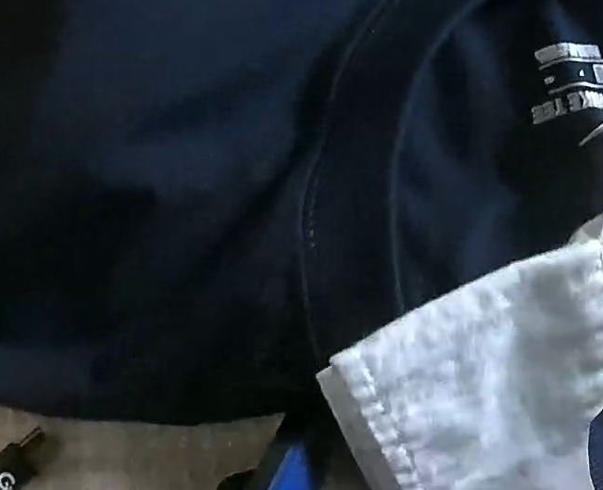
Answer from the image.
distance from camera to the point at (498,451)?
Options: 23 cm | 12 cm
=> 12 cm
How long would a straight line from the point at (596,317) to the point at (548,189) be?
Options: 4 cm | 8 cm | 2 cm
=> 4 cm
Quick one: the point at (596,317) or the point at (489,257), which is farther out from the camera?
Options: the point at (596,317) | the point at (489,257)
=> the point at (489,257)
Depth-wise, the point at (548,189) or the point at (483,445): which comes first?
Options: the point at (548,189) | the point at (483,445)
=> the point at (483,445)
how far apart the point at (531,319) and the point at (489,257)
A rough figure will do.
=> 3 cm.
